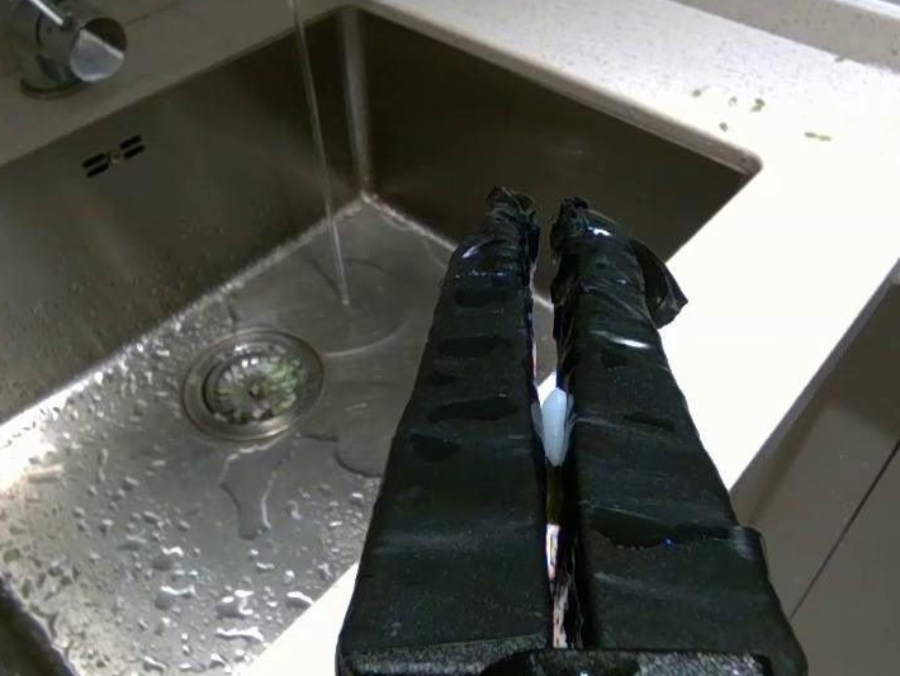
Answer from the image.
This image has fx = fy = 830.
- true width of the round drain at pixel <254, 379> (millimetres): 114
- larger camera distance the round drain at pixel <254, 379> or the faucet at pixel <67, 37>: round drain
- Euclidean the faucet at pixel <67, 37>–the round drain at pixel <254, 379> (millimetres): 298
